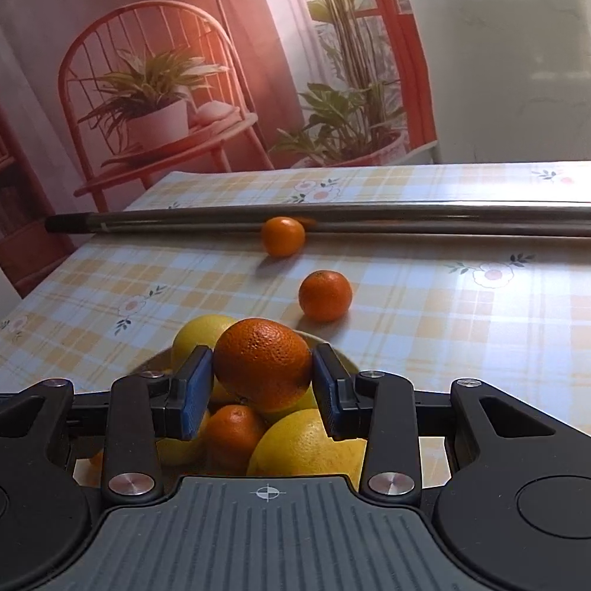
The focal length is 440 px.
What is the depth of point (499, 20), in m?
1.02
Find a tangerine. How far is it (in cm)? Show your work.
Location: (284, 236)
Edges: (261, 237), (305, 237)
Size in the image = 305 − 261 = 44 px
Real size ≈ 3.9 cm
Depth = focal length × real size / size in the image = 440 × 3.9 / 44 = 39.0 cm
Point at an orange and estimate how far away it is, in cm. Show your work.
Location: (261, 359)
Edges: (220, 336), (306, 388)
Size in the image = √((306 − 220)² + (388 − 336)²) = 100 px
Real size ≈ 3.3 cm
Depth = focal length × real size / size in the image = 440 × 3.3 / 100 = 14.5 cm
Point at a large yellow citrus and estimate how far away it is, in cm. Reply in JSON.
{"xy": [297, 444], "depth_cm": 17.4}
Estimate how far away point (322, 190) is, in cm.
49.0
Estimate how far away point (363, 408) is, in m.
0.10
